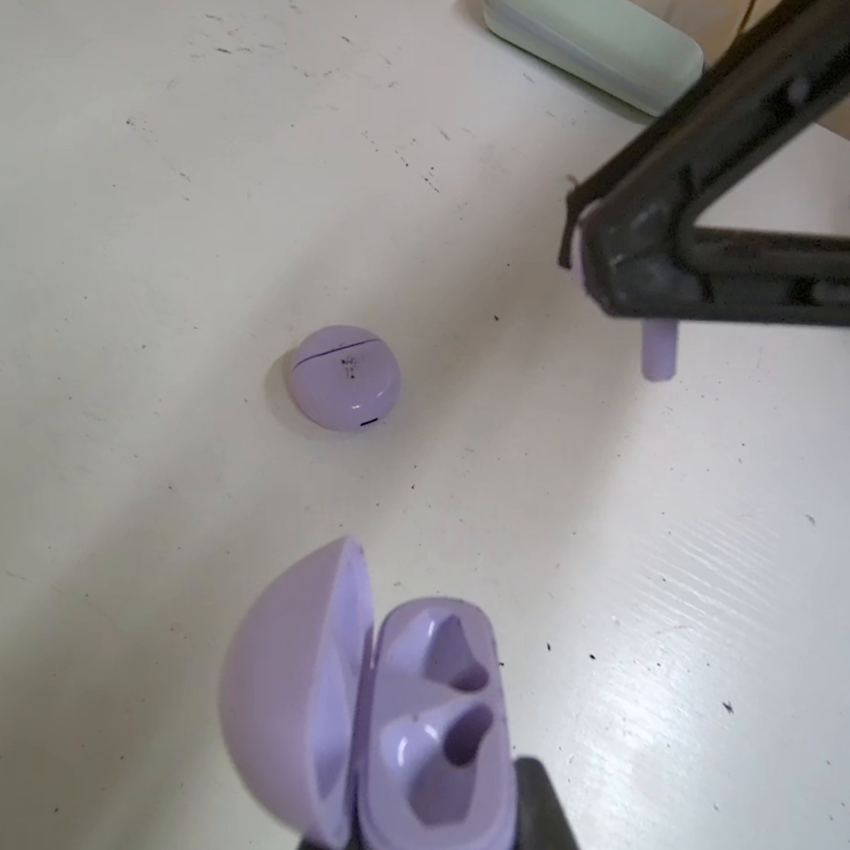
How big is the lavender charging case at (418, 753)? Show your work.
True size ≈ 4.6 cm
Edge pixels: (258, 598), (513, 844)
Size in pixels = √((513 - 258)² + (844 - 598)²) = 354 px
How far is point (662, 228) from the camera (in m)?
0.09
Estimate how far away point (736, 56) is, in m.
0.10
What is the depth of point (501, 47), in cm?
48.3
